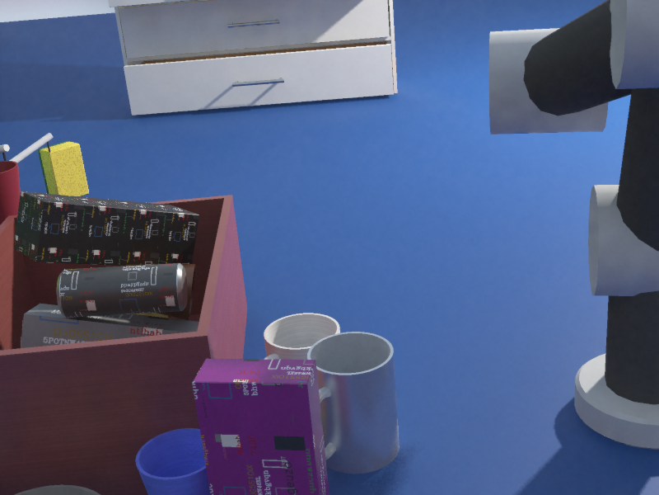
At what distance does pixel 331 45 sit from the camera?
8.473 feet

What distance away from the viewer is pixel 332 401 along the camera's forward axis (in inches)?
31.92

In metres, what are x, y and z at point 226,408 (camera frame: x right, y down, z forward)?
(-0.083, 0.131, 0.688)

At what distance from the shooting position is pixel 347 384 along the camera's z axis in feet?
2.619

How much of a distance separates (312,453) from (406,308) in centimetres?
49.2

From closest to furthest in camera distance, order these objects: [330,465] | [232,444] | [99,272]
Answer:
1. [232,444]
2. [330,465]
3. [99,272]

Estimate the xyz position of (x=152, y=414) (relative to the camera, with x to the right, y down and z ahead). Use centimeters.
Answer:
(-16.6, 15.6, 79.5)

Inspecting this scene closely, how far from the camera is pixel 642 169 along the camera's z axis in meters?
0.715

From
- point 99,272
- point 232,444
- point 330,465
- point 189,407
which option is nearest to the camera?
point 232,444

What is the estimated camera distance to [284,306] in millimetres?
1197

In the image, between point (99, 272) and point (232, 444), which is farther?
point (99, 272)

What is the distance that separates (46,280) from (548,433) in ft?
2.269

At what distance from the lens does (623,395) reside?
0.858m

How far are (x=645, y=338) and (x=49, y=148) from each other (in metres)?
0.976

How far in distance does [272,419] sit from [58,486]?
23.7 cm

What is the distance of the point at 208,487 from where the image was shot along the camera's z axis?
755 millimetres

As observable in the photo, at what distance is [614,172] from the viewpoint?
1.620 metres

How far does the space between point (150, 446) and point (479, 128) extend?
4.574 feet

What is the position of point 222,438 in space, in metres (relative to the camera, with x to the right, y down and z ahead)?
(-0.089, 0.158, 0.700)

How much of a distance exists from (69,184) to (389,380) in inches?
31.87

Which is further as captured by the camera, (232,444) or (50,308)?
(50,308)

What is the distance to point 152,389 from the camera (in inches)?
30.91
